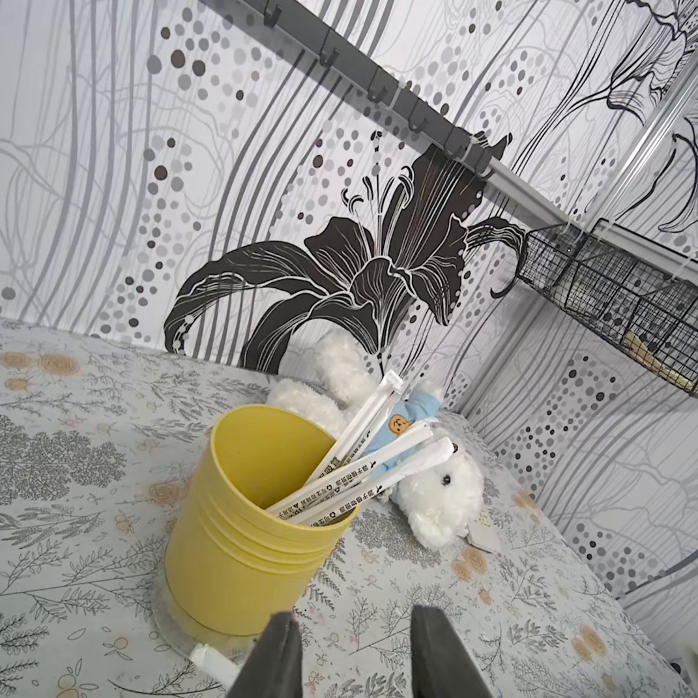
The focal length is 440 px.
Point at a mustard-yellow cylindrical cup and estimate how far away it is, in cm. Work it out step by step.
Position in the image: (246, 561)
Opposite edges: (186, 496), (330, 552)
Span in pixels = sqrt((330 - 186)^2 + (552 - 496)^2) = 155 px
True span: about 10.0 cm
Distance = focal length * true span / span in pixels = 440 * 10.0 / 155 = 28.4 cm
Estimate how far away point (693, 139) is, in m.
0.785
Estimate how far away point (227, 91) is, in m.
0.519
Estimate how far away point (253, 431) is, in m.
0.354
